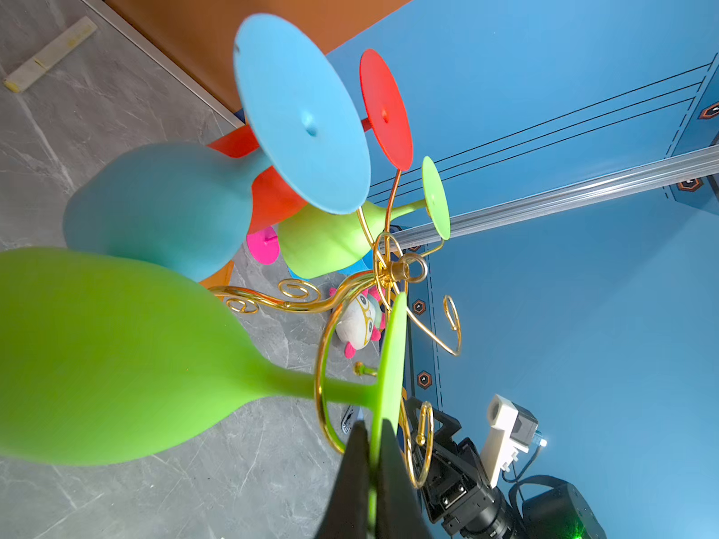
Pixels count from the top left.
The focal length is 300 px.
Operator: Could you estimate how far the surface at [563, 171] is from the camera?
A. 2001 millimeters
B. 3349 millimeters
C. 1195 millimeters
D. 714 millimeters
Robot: D.
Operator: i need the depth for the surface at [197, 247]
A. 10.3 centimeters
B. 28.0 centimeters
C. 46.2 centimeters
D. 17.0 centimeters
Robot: D.
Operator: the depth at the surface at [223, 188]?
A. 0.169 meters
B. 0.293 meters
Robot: A.
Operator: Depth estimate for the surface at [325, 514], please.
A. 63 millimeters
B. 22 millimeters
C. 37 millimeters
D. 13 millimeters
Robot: A.
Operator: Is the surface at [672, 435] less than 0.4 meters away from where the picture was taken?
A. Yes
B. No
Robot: B.
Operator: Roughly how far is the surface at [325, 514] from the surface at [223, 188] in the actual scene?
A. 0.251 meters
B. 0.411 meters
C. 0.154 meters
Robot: C.
